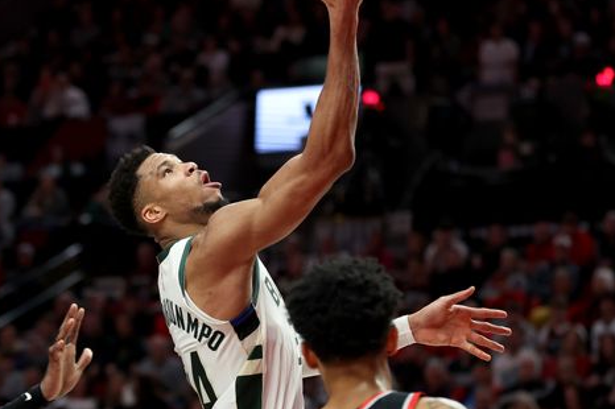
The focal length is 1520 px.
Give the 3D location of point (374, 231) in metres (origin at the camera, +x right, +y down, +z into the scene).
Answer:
(0.80, 0.33, 18.33)

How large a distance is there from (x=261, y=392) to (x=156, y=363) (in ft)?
36.3

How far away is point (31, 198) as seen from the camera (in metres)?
20.5

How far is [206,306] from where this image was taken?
5168 millimetres

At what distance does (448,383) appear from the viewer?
46.4ft

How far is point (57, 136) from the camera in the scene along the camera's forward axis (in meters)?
21.6

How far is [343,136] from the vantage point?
4811 millimetres

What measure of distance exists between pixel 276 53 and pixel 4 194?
14.6 feet

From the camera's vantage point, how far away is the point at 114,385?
1592 cm

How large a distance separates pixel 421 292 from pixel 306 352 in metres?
11.9

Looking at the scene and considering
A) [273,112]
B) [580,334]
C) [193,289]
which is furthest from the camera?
[273,112]

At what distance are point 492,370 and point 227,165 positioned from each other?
324 inches

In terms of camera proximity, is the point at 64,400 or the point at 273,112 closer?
the point at 64,400

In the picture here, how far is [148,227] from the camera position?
565cm

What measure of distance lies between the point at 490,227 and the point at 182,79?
683 centimetres

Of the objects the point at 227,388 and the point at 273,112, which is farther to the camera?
the point at 273,112

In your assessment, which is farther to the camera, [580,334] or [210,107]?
[210,107]

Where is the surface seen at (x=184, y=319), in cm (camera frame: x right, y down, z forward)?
(-43, 40, 528)

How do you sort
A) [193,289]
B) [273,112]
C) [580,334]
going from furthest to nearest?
[273,112]
[580,334]
[193,289]

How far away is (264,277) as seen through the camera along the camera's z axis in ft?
17.5

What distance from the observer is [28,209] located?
20.4 metres

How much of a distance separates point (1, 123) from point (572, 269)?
1059cm

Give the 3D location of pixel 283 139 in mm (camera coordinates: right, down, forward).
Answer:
(-340, -910, 21195)
